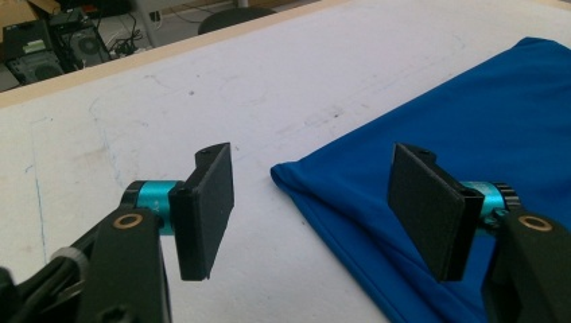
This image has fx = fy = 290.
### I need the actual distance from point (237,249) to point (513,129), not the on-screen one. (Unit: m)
0.245

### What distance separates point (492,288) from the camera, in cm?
7.1

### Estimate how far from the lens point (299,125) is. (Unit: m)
0.261

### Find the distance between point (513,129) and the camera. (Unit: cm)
24.5

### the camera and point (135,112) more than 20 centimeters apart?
Yes

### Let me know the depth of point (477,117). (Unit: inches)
10.0

